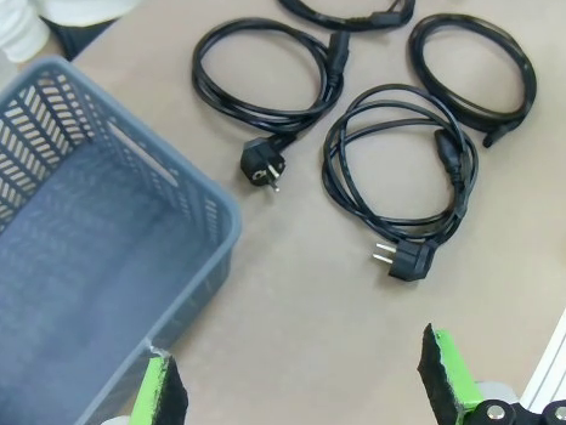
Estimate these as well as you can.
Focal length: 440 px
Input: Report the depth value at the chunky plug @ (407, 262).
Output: 36.6 cm
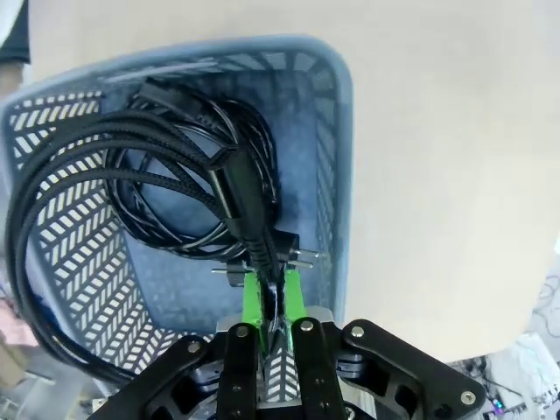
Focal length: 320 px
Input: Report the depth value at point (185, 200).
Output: 29.2 cm
